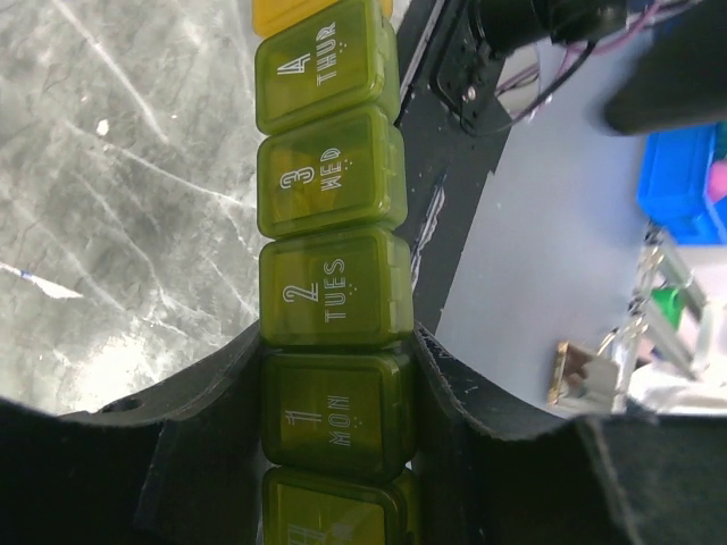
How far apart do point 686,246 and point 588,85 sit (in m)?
0.422

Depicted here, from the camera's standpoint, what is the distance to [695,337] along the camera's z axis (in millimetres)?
811

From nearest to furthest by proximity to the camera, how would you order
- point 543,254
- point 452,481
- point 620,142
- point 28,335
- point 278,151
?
point 452,481, point 278,151, point 28,335, point 543,254, point 620,142

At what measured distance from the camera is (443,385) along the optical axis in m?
0.089

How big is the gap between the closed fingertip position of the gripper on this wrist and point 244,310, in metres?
0.154

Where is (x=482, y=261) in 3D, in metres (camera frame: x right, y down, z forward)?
(0.116, -0.013, 0.429)

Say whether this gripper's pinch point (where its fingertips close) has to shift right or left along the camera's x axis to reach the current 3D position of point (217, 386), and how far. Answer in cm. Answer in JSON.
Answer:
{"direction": "left", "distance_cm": 2.3}

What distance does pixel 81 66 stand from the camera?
225mm

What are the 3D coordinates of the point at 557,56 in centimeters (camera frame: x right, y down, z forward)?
(22.0, -24.7, 49.6)

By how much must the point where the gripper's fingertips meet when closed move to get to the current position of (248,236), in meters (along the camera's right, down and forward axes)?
(-0.067, -0.042, 0.136)

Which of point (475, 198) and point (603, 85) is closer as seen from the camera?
point (475, 198)

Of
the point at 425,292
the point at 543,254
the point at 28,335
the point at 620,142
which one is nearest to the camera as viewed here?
the point at 28,335

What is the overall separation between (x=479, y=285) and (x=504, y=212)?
0.081 m

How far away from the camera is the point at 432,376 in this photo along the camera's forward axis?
94 millimetres

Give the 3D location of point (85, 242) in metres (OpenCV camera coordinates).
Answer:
(-0.144, -0.017, 0.230)

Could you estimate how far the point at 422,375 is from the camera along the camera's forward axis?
100 mm

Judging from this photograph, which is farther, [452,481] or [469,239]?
[469,239]

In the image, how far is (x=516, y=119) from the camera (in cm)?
43.7

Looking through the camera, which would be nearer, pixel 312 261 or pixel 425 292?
pixel 312 261

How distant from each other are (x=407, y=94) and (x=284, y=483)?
1.097 ft

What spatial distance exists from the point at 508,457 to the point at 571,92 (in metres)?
0.579

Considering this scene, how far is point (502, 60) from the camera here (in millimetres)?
422

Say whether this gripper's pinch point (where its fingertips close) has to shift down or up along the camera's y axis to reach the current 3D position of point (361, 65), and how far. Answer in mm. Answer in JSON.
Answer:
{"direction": "up", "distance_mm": 68}

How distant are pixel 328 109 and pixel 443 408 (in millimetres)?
76

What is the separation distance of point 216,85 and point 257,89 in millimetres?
167

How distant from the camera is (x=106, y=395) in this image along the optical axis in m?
0.240

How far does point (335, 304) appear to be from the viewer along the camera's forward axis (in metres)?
0.107
